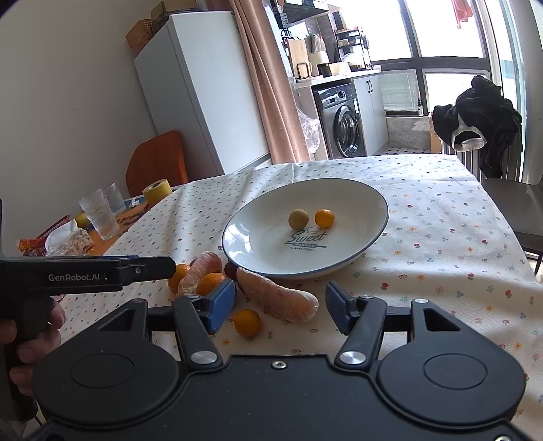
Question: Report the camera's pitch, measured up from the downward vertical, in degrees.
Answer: 61 deg

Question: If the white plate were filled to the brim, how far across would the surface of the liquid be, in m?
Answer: 0.192 meters

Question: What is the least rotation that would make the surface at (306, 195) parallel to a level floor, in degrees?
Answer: 38 deg

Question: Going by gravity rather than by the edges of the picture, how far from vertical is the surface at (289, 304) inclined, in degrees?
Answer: 17 deg

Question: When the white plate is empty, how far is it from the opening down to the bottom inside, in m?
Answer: 0.033 meters

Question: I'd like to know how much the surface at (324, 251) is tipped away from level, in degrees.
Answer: 2 deg

